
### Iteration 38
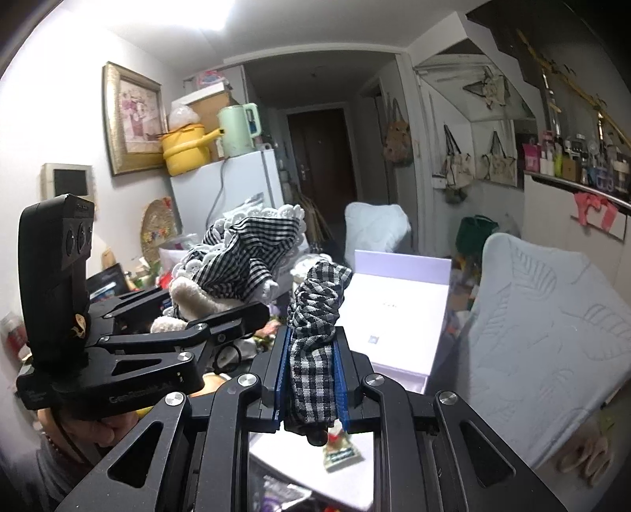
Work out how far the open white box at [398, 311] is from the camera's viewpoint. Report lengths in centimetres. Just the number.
43.4

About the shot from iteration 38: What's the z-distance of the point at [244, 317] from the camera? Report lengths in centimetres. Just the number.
14.3


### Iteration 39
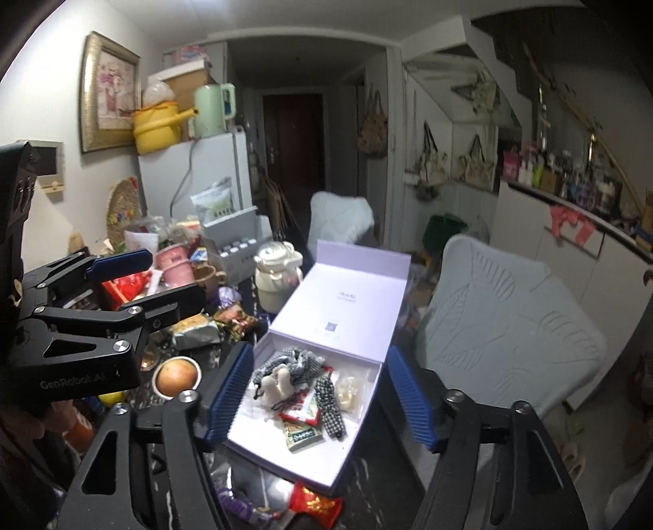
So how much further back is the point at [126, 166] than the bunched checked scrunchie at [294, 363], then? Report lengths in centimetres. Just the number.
42.8

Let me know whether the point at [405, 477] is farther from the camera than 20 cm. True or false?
True.

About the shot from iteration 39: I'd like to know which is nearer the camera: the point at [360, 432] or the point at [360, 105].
point at [360, 432]

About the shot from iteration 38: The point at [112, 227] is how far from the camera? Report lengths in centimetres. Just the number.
62.7

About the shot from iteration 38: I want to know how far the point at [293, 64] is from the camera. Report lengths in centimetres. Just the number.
147.2

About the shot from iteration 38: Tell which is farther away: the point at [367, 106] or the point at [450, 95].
point at [367, 106]

